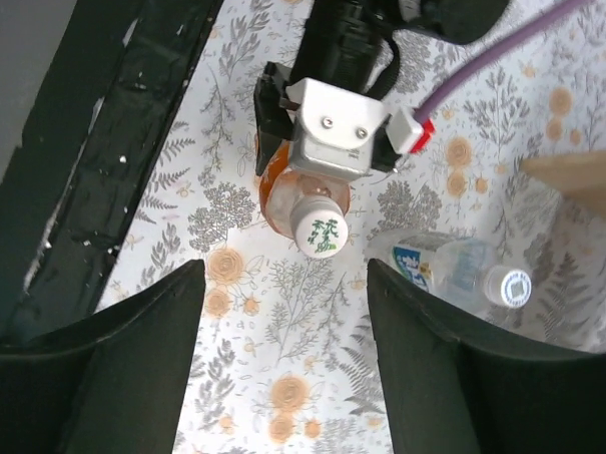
Picture this frame reflected across its horizontal center line. On which side of the white cap seen at column 319, row 223, left or right, does the bottle seen at column 463, row 271 land? -> right
If a tool sits on the left side of the bottle seen at column 463, row 271 in the camera's view and pushes it sideways, will the bottle seen at column 463, row 271 move away from the gripper? -> yes
If a radar at the camera scanned the scene, which of the white cap seen at column 319, row 223 or the bottle seen at column 463, row 271 would give the shorter echo delay? -> the white cap
If they were matching objects, which would take up more pixels in this wrist-camera shot, the bottle seen at column 463, row 271 or the white cap seen at column 319, row 223? -> the white cap
